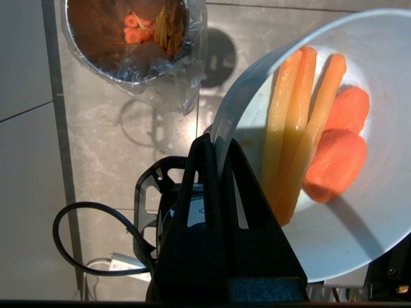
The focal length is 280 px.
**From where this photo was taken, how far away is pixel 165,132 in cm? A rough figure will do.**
79

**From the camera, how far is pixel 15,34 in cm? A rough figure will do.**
49

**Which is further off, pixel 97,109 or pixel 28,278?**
pixel 97,109

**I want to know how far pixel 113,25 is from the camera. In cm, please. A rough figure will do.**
58

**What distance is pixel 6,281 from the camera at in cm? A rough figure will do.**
50

